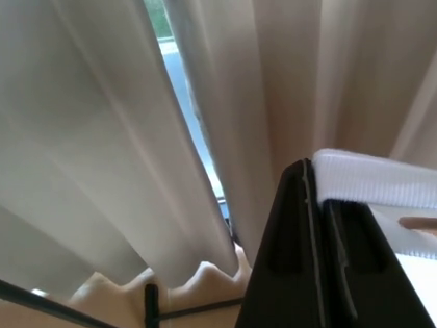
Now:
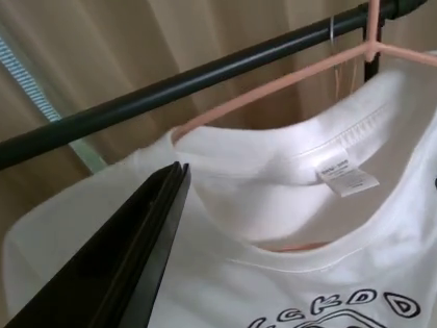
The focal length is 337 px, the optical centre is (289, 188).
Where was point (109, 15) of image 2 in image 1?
out of view
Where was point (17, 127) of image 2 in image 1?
out of view
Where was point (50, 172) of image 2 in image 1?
out of view
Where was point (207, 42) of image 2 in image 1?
out of view
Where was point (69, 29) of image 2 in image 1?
out of view
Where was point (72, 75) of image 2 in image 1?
out of view
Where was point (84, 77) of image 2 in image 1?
out of view
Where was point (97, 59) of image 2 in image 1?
out of view
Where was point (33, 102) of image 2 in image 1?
out of view
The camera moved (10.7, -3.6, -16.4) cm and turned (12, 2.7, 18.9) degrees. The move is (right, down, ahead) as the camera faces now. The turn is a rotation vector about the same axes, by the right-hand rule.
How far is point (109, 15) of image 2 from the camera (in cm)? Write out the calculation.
In image 1: out of view, so can't triangulate
Depth by eye ~ 47.5 cm
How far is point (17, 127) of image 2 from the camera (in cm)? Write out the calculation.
In image 1: out of view, so can't triangulate
Depth by eye ~ 52.2 cm
